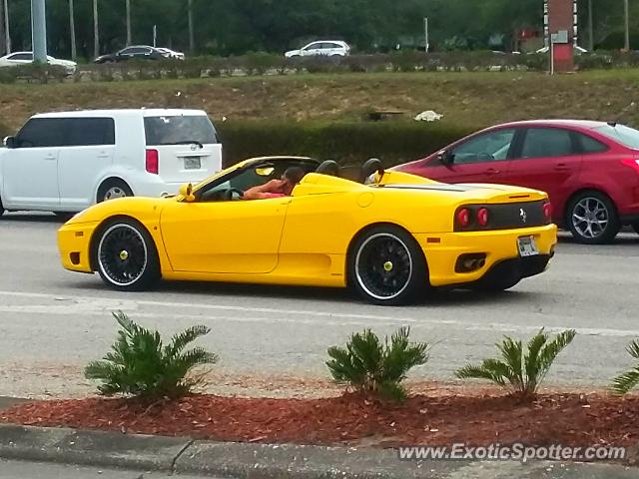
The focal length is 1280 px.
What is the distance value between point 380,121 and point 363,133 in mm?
2555

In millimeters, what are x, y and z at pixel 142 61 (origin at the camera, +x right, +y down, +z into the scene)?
(-6205, -6240, 44656)

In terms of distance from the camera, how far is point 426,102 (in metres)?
36.2

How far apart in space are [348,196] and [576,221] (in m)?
5.85

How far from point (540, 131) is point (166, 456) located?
10.8 meters

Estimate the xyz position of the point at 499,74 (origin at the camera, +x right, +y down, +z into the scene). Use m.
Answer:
(5.44, -4.99, 38.53)

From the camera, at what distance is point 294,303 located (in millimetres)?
11062

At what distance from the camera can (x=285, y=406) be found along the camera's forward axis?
668 centimetres

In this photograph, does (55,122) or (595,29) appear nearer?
(55,122)

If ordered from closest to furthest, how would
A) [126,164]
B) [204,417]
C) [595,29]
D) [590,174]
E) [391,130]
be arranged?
[204,417], [590,174], [126,164], [391,130], [595,29]

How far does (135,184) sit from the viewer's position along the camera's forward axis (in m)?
18.4

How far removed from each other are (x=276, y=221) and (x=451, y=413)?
15.9 feet

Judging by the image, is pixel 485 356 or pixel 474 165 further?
pixel 474 165

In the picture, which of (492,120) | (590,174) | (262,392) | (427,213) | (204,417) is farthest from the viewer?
(492,120)

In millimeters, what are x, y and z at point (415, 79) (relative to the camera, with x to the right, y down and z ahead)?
(2880, -4790, 38125)

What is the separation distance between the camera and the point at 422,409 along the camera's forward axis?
20.8 feet

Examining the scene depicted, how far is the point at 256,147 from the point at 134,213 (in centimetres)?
1522

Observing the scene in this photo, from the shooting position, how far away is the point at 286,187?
11320mm

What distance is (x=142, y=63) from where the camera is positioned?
4394 centimetres

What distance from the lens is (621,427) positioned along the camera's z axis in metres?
5.84

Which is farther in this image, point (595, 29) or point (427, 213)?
point (595, 29)

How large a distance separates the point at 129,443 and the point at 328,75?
116 ft

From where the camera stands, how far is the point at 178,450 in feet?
20.1
